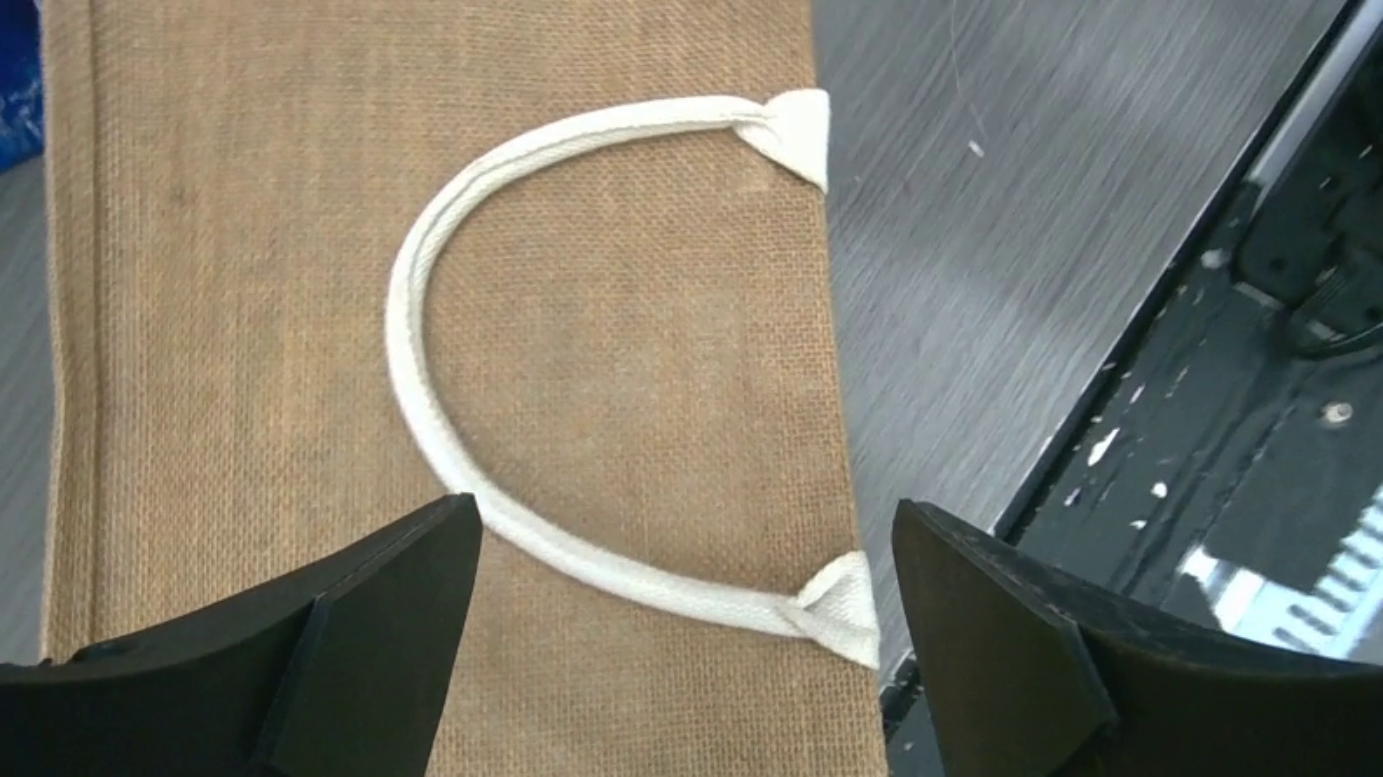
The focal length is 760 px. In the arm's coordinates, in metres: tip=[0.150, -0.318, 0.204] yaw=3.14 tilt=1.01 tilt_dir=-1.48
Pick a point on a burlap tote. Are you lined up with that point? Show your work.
Burlap tote: pixel (269, 123)
Spot straight below the gripper: (732, 516)
Gap right in the image: about -0.158 m
Gap up in the image: about 0.136 m
Image right, in the arm's axes = (cos(yaw), sin(yaw)) = (cos(3.14), sin(3.14)) = (-1.000, 0.002)
Image up, in the arm's axes = (-sin(yaw), cos(yaw)) = (-0.002, -1.000)
Move = gap right * image right + gap up * image up = -0.158 * (-1.000, 0.002) + 0.136 * (-0.002, -1.000) = (0.158, -0.136) m
Target = tip + move = (0.150, -0.318) + (0.158, -0.136) = (0.308, -0.454) m
Length of the move = sqrt(0.158^2 + (-0.136)^2) = 0.208 m
Lined up (within 0.02 m)? 0.208 >= 0.02, so no
